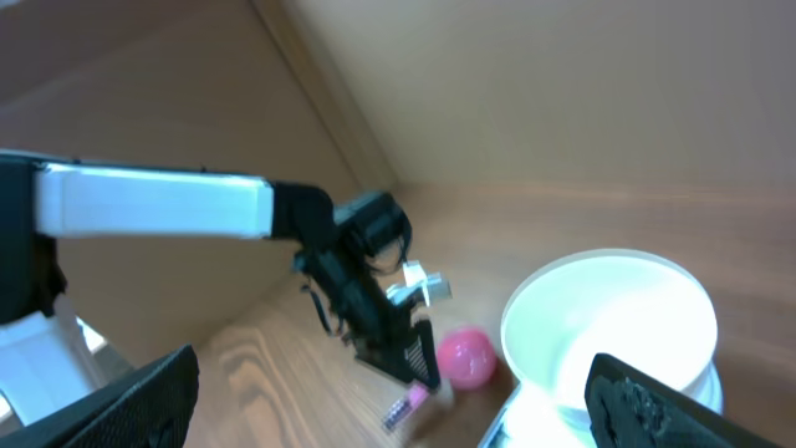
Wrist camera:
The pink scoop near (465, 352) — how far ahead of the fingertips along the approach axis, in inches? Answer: 11.5in
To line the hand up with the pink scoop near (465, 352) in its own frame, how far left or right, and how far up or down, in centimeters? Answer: 8.2cm to the right, 26.0cm down
